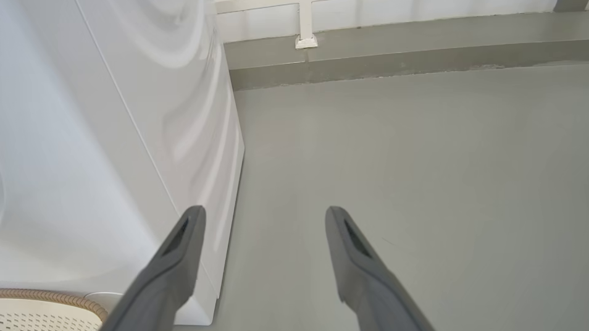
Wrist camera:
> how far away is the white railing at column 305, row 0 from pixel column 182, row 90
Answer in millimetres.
812 millimetres
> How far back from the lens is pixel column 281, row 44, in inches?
46.2 inches
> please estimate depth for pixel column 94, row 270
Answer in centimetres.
31.5 centimetres
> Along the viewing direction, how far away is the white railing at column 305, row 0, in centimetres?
103.5 centimetres
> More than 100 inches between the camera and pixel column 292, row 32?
no
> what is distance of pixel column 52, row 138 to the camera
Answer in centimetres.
19.7 centimetres
